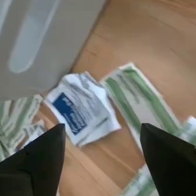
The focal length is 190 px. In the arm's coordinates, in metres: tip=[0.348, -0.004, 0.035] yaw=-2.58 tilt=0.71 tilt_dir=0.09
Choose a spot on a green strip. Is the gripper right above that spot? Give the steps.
Green strip: pixel (140, 103)
Spot straight below the gripper: (136, 120)
Error right in the image ≈ 0.003 m
Error up in the image ≈ 0.012 m
Image right, in the arm's axes = (cos(yaw), sin(yaw)) = (cos(-2.58), sin(-2.58)) = (-0.846, -0.533)
Image up, in the arm's axes = (-sin(yaw), cos(yaw)) = (0.533, -0.846)
Move = error right × image right + error up × image up = 0.003 × (-0.846, -0.533) + 0.012 × (0.533, -0.846) = (0.004, -0.012) m
Target = tip + move = (0.348, -0.004) + (0.004, -0.012) = (0.352, -0.016) m
Length of the move = √(0.004² + (-0.012)²) = 0.013 m
Lined up (within 0.02 m)? 0.013 < 0.02, so yes
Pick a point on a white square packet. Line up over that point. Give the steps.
White square packet: pixel (83, 109)
Spot straight below the gripper: (136, 120)
Error right in the image ≈ -0.048 m
Error up in the image ≈ 0.005 m
Image right, in the arm's axes = (cos(yaw), sin(yaw)) = (cos(-2.58), sin(-2.58)) = (-0.846, -0.533)
Image up, in the arm's axes = (-sin(yaw), cos(yaw)) = (0.533, -0.846)
Move = error right × image right + error up × image up = -0.048 × (-0.846, -0.533) + 0.005 × (0.533, -0.846) = (0.043, 0.021) m
Target = tip + move = (0.348, -0.004) + (0.043, 0.021) = (0.391, 0.017) m
Length of the move = √(0.043² + 0.021²) = 0.048 m
Already lined up (within 0.02 m)? 0.048 ≥ 0.02, so no
